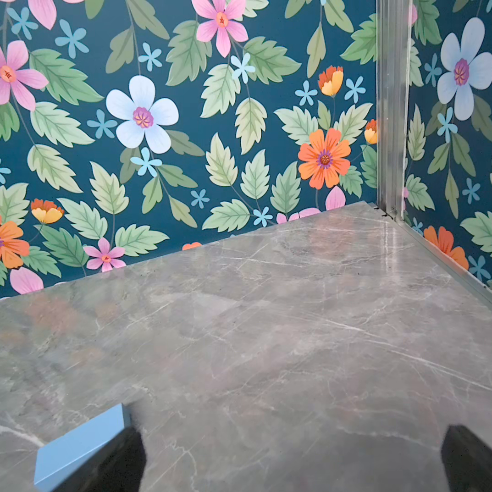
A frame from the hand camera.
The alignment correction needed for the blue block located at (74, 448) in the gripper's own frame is 155 millimeters left and 122 millimeters down.
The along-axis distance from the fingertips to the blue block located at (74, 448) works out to 85 millimeters.
